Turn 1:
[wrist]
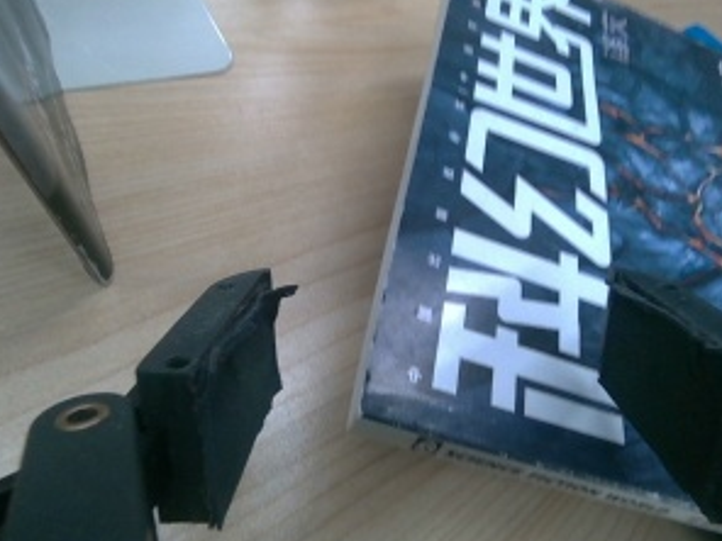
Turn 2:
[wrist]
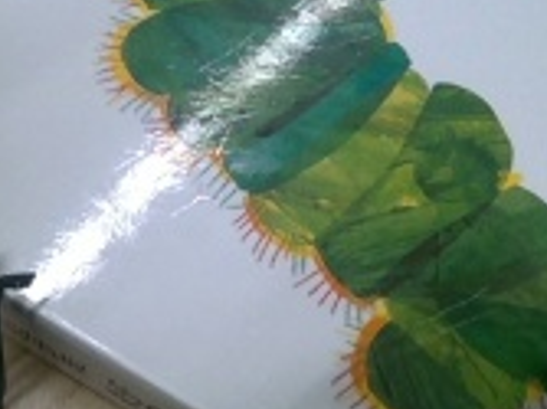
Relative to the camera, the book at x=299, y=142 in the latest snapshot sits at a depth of 10.3 centimetres.
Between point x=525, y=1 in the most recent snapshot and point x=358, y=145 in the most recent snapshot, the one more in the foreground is point x=358, y=145 in the most recent snapshot.
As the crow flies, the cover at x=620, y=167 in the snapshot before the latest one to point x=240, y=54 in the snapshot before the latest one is 14.7 centimetres.
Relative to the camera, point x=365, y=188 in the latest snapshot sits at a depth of 10.2 centimetres.
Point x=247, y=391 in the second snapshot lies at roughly 8.7 centimetres from the camera.
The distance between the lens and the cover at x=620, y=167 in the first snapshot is 14.8 centimetres.
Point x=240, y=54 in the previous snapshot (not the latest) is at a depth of 21.0 centimetres.
